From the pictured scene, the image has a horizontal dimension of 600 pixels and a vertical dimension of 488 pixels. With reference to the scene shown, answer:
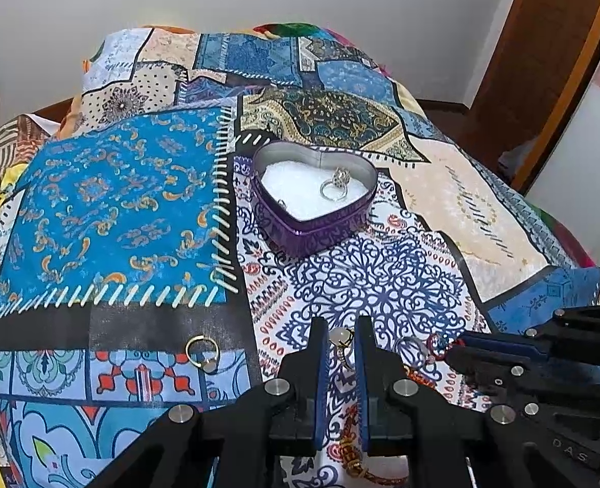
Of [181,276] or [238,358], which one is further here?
[181,276]

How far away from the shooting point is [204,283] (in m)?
0.19

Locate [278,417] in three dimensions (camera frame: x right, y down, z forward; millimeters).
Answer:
(-7, 44, 72)

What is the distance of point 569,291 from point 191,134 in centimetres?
38.6

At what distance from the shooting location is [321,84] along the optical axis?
0.66 metres

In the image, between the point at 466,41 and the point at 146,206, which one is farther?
the point at 466,41

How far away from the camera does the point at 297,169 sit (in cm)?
25.6

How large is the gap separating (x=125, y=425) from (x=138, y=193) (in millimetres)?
176

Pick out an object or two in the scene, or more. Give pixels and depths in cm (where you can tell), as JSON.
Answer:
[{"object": "gold ring", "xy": [342, 345]}, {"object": "purple heart tin", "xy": [313, 204], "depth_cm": 22.5}]

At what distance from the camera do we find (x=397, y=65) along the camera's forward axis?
1615 millimetres

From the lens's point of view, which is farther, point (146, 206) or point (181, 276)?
point (146, 206)

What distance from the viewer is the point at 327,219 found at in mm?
204

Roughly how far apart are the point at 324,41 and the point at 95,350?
2.745 ft

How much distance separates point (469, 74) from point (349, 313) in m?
2.34

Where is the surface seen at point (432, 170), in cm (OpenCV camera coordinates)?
(15.6, -8.9, 34.3)

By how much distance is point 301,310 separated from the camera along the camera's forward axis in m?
0.20

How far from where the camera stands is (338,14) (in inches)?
49.91

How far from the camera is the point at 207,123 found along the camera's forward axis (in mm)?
318
